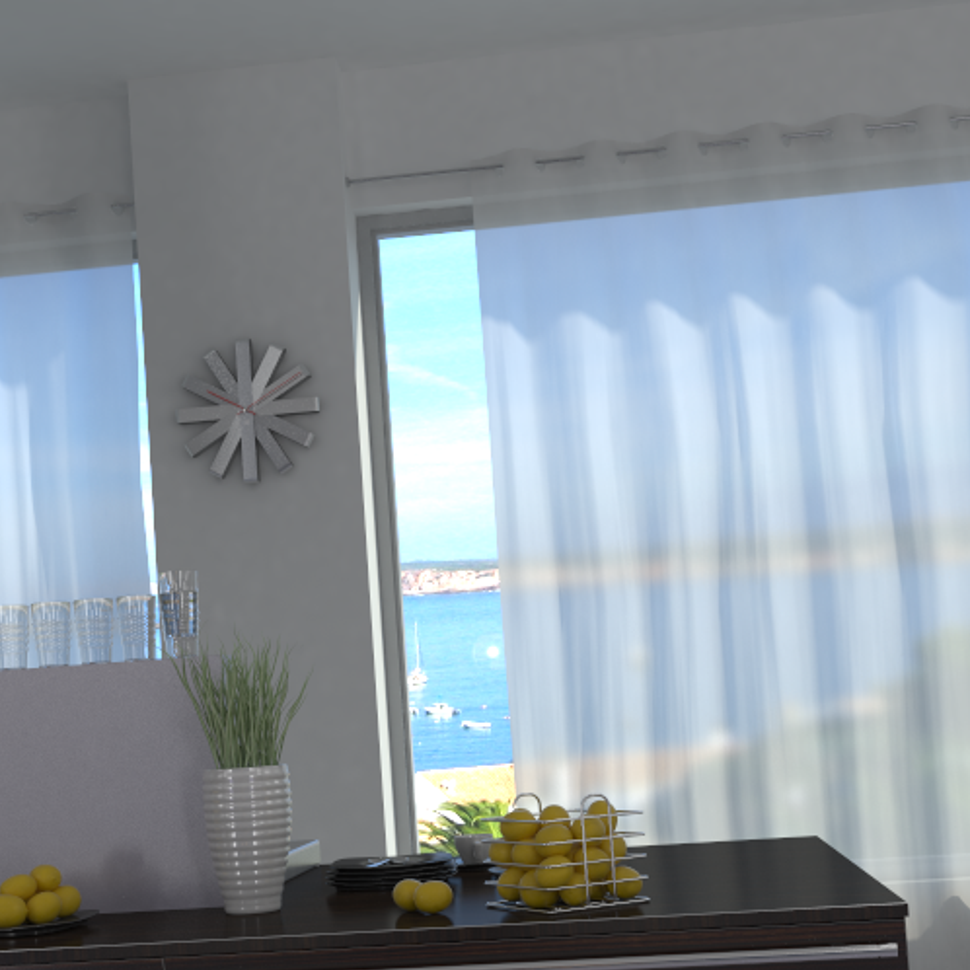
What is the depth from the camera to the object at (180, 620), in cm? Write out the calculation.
Edge pixels: (171, 592), (175, 656)
True size parallel to the image plane ≈ 11.8 cm
Size in the image = √((175 − 171)² + (656 − 592)²) = 64 px
Focal length ≈ 1730 px
Distance = focal length × true size ÷ size in the image = 1730 × 11.8 ÷ 64 = 319.0 cm
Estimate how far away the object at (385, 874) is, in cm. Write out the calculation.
Edge pixels: (328, 875), (457, 869)
True size parallel to the image plane ≈ 24.4 cm
Size in the image = √((457 − 328)² + (875 − 869)²) = 129 px
Distance = focal length × true size ÷ size in the image = 1730 × 24.4 ÷ 129 = 327.2 cm
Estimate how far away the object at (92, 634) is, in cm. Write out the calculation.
Edge pixels: (93, 598), (92, 662)
True size parallel to the image plane ≈ 11.8 cm
Size in the image = √((93 − 92)² + (662 − 598)²) = 64 px
Distance = focal length × true size ÷ size in the image = 1730 × 11.8 ÷ 64 = 319.0 cm
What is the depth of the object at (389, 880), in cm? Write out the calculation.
Edge pixels: (328, 882), (455, 874)
True size parallel to the image plane ≈ 24.1 cm
Size in the image = √((455 − 328)² + (882 − 874)²) = 127 px
Distance = focal length × true size ÷ size in the image = 1730 × 24.1 ÷ 127 = 328.3 cm
